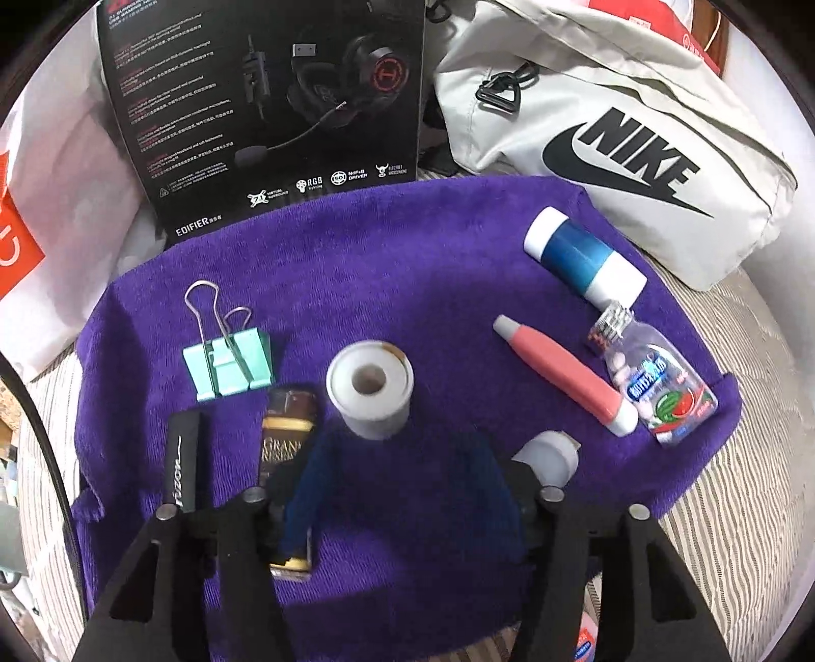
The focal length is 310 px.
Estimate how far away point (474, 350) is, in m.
0.148
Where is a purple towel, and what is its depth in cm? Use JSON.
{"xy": [408, 245], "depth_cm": 18.0}
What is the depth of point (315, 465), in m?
0.094
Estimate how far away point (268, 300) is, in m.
0.159
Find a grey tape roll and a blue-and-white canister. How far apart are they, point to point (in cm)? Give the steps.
Grey tape roll: pixel (371, 388), depth ~ 10.9 cm
Blue-and-white canister: pixel (583, 260), depth ~ 14.8 cm
Offset across the image ~ 12.9 cm
Depth offset = 14.8 - 10.9 = 3.9 cm
Total distance = sqrt(offset across the image**2 + depth offset**2) = sqrt(12.9**2 + 3.9**2) = 13.5 cm
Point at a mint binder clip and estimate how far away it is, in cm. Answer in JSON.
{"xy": [228, 364], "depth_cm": 12.5}
